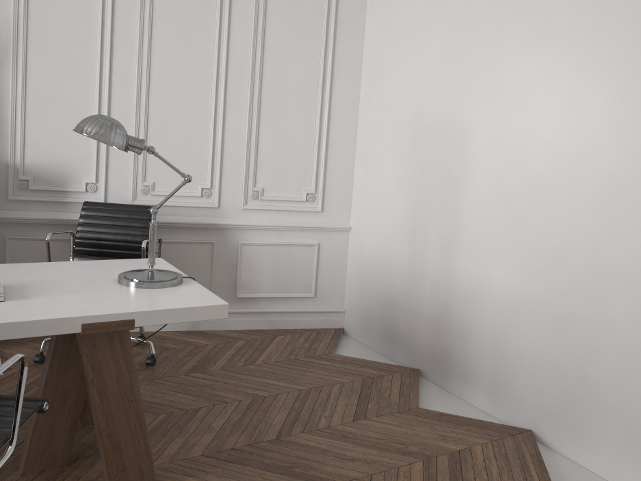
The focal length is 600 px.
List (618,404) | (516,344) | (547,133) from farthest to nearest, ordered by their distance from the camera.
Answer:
(516,344)
(547,133)
(618,404)

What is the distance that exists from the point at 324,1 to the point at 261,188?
55.7 inches

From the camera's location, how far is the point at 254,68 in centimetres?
417

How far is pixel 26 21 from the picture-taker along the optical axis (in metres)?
3.75

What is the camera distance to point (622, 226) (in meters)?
2.71

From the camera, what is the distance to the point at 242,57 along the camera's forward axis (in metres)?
4.14

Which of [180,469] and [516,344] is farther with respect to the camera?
[516,344]

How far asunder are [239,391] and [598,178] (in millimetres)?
2157

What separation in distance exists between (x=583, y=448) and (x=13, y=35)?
399 centimetres

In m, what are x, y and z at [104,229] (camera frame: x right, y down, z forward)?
(-1.35, -0.07, 3.79)

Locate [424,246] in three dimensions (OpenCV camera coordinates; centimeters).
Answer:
(66, 4, 385)

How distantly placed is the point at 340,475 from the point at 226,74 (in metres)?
2.72

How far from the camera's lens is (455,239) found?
142 inches

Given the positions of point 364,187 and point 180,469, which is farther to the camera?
point 364,187

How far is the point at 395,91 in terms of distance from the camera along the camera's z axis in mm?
4055

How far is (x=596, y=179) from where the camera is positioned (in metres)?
2.80

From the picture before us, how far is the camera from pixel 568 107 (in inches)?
115

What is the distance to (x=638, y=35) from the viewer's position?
2.60 metres

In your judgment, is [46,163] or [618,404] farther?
[46,163]

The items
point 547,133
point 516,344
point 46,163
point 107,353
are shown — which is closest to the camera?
point 107,353

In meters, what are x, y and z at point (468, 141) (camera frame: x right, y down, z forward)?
(0.86, -0.58, 3.49)

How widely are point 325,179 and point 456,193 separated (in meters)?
1.17

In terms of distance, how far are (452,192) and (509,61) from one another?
829 millimetres
